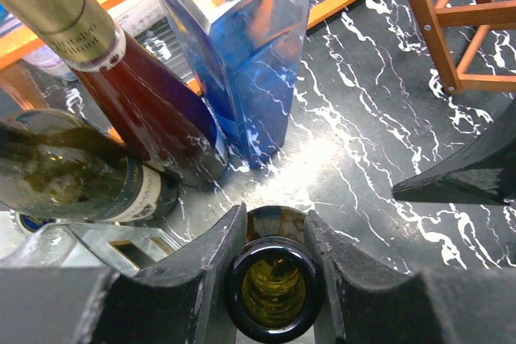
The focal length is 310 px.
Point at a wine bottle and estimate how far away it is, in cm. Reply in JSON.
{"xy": [60, 173], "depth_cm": 18.6}
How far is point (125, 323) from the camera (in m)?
0.036
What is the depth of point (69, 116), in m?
0.199
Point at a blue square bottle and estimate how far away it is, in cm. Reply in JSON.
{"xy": [239, 36], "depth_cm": 14.3}
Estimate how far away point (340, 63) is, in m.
0.427
